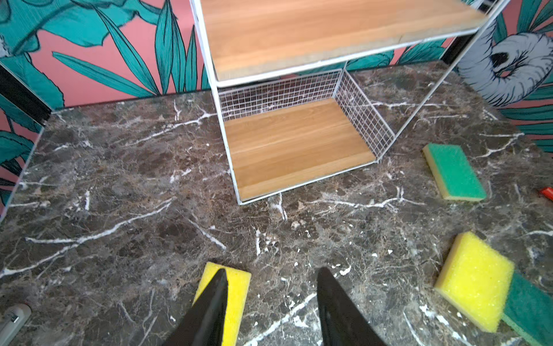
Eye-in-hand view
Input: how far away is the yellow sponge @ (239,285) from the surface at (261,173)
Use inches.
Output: It's about 7.1 in.
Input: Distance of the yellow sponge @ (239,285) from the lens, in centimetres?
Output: The depth is 28.0 cm.
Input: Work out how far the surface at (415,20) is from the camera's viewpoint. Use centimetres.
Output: It's about 20.0 cm away.
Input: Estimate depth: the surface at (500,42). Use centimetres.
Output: It's roughly 54.3 cm from the lens.
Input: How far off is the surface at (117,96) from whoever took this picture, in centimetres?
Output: 51.2 cm from the camera.
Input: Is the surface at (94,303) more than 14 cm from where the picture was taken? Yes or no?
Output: yes
